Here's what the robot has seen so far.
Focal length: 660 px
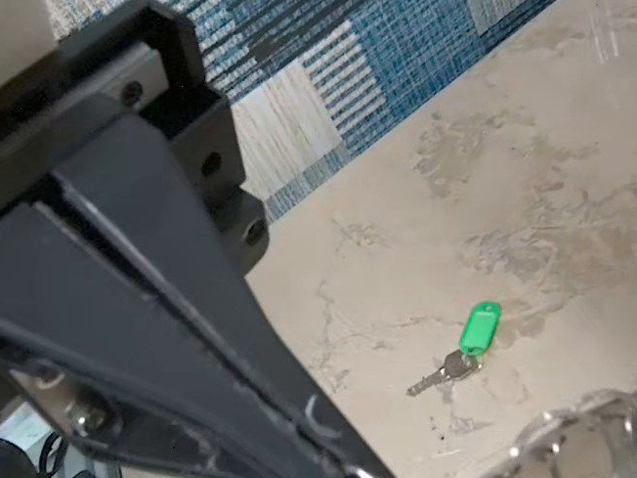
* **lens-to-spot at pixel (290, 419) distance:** 11.0 centimetres.
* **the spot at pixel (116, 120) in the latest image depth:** 12.8 centimetres.
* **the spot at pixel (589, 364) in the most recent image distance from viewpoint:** 40.7 centimetres.
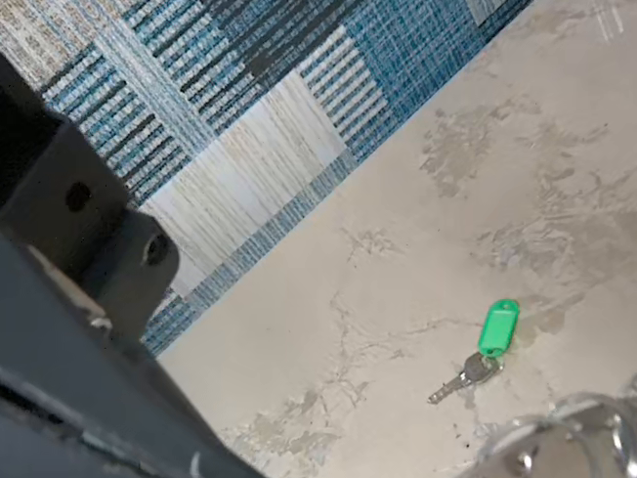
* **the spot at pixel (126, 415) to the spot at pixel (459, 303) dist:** 42.1 centimetres.
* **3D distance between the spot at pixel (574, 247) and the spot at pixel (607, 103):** 15.2 centimetres.
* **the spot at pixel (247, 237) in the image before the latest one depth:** 18.5 centimetres.
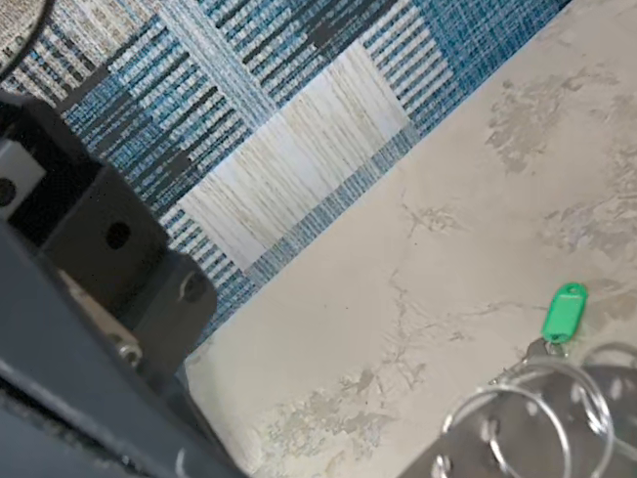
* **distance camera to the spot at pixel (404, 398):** 47.4 centimetres.
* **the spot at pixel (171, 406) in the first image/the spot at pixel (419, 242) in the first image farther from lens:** The spot at pixel (419, 242) in the first image.
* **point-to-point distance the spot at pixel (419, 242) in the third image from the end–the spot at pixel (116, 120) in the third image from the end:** 46.9 centimetres.
